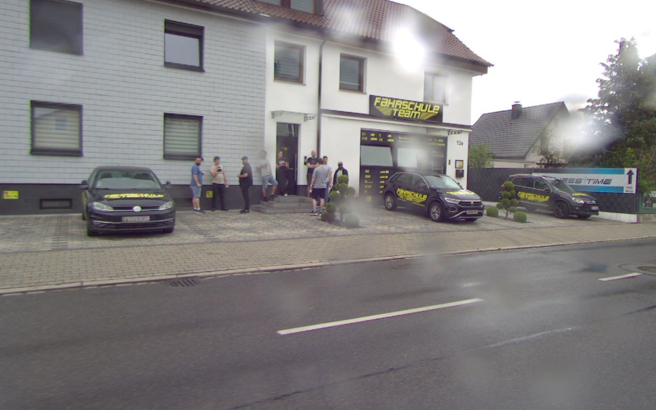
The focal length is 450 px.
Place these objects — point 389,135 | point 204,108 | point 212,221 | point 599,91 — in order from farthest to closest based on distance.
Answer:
point 599,91 > point 389,135 > point 204,108 > point 212,221

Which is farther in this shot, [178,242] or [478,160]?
[478,160]

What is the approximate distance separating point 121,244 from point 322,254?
3842mm

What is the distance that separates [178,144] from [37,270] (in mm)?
8723

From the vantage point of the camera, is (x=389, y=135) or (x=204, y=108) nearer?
(x=204, y=108)

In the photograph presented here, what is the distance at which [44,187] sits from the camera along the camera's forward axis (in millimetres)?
13122

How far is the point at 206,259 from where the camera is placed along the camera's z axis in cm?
808

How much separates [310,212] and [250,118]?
4000 millimetres

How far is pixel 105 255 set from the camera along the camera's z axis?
789 cm

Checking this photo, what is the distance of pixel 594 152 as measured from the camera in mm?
20577

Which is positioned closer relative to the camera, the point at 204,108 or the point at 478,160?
the point at 204,108

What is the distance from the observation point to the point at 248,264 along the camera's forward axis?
7.93 metres

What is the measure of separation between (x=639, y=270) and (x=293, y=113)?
1194 centimetres

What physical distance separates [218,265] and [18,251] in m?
3.39

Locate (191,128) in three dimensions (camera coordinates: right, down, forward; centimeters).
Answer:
(-458, -250, 1527)

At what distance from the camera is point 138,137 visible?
14219mm

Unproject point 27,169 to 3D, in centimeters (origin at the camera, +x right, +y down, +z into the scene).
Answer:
(-838, -96, 1290)

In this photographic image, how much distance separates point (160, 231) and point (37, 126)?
19.7 feet

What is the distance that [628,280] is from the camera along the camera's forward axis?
7106mm

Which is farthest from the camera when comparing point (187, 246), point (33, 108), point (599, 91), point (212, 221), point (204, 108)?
point (599, 91)

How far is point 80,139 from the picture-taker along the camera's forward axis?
531 inches

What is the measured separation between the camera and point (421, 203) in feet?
50.6

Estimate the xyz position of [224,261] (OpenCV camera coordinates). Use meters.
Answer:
(-1.80, 0.94, 7.96)
